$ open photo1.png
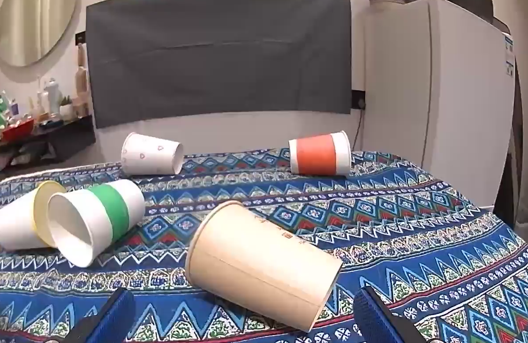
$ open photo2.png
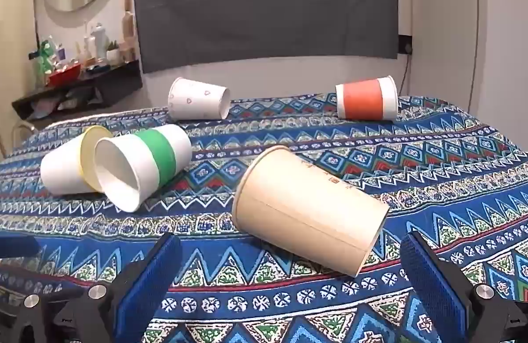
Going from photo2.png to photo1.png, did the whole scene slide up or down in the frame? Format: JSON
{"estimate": "down"}

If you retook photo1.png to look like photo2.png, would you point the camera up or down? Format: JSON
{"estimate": "down"}

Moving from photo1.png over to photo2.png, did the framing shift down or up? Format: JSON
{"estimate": "down"}

